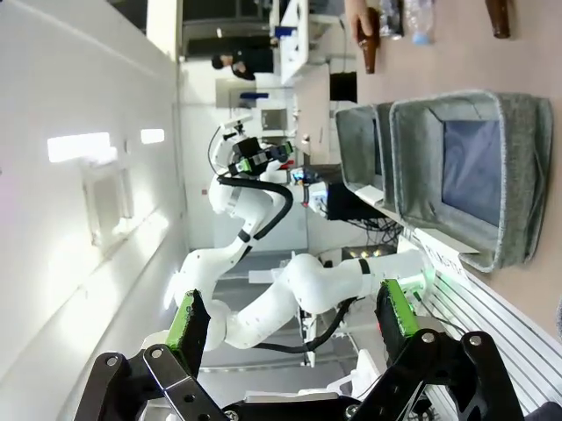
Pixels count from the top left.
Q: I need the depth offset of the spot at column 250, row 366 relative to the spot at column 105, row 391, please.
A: My estimate is 3646 mm.
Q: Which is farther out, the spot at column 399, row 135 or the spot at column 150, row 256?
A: I think the spot at column 150, row 256.
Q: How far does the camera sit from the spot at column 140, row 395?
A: It's about 90 mm away.
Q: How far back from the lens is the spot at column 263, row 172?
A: It's 752 mm away.
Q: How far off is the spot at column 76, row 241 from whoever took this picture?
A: Close to 2302 mm.
